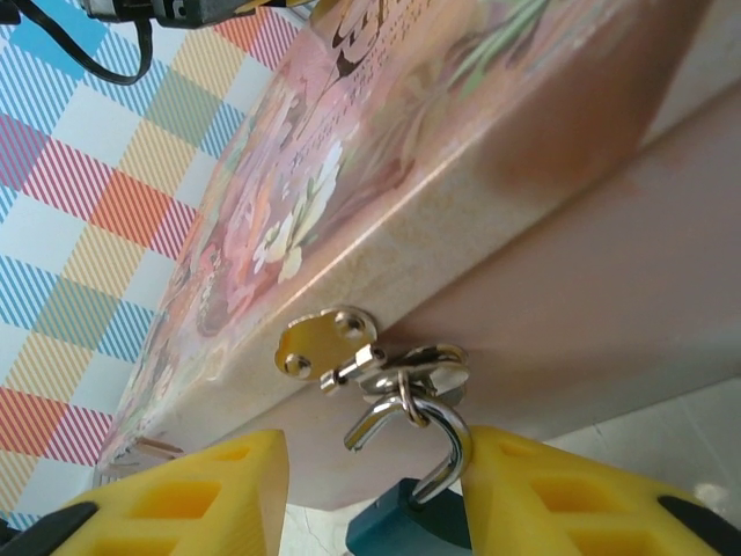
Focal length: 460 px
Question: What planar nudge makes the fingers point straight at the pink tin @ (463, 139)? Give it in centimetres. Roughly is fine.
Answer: 1 centimetre to the right, 6 centimetres up

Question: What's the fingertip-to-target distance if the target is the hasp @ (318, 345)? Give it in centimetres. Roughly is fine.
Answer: 3 centimetres

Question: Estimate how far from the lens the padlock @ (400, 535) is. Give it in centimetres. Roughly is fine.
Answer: 9 centimetres

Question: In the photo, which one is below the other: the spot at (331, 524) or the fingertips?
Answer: the spot at (331, 524)

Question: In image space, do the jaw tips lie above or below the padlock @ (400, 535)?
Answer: above

